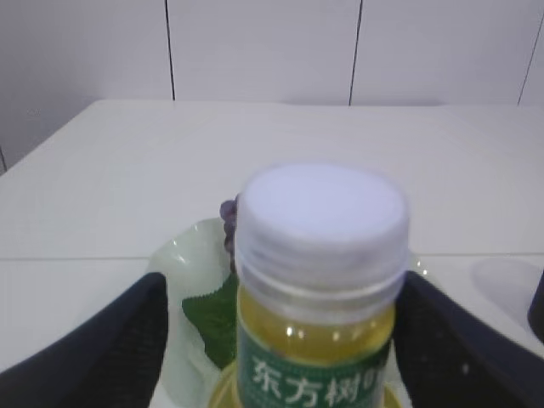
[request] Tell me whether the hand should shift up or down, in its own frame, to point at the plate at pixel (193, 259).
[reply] down
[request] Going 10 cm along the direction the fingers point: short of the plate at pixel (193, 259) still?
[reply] yes
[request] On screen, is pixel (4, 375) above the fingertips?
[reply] no
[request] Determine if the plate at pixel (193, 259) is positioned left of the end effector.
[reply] yes
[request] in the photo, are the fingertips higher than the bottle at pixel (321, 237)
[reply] no
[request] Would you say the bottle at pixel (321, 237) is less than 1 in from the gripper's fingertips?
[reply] no
